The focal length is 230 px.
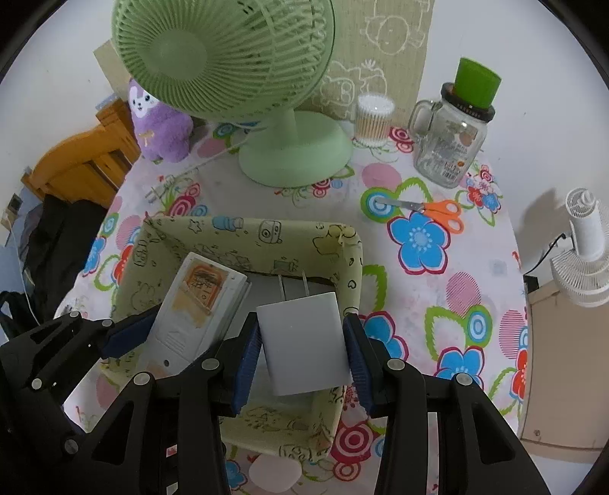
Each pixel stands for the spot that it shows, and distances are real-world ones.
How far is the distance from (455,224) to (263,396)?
1.002ft

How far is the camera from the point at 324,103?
34.3cm

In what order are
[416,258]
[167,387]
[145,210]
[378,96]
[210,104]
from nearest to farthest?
[167,387], [210,104], [416,258], [378,96], [145,210]

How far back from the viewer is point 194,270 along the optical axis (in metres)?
0.132

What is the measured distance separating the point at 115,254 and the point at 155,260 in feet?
0.617

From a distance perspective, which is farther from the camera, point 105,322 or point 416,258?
point 416,258

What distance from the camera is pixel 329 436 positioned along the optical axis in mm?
107

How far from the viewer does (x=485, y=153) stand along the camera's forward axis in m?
0.318

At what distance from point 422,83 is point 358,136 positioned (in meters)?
0.154

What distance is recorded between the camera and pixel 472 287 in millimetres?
228

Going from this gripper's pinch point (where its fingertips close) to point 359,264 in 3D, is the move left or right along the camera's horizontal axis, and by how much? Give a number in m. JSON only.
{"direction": "right", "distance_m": 0.036}

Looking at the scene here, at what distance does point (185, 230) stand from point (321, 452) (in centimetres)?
19.6

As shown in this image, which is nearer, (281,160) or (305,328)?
(305,328)

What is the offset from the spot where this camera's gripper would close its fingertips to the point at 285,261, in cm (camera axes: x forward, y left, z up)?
(7.4, 1.6, 3.5)

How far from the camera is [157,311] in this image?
0.415 feet

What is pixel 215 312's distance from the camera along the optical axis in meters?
0.123

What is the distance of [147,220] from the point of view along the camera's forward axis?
7.19 inches

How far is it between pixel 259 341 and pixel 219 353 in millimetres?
26

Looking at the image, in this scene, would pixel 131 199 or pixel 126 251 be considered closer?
pixel 126 251

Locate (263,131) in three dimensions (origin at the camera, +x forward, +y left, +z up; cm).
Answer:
(30.2, 5.8, 18.8)

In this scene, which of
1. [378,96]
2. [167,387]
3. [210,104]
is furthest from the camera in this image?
[378,96]

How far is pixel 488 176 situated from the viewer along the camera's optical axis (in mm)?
294

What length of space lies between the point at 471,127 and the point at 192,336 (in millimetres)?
333

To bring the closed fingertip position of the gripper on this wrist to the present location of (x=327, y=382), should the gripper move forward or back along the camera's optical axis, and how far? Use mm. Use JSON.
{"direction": "back", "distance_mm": 33}

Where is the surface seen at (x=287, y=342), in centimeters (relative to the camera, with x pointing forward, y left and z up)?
(10.3, 0.7, -3.8)

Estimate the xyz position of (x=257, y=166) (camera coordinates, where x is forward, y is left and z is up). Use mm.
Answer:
(312, 65, 135)

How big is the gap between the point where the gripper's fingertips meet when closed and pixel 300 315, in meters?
0.025
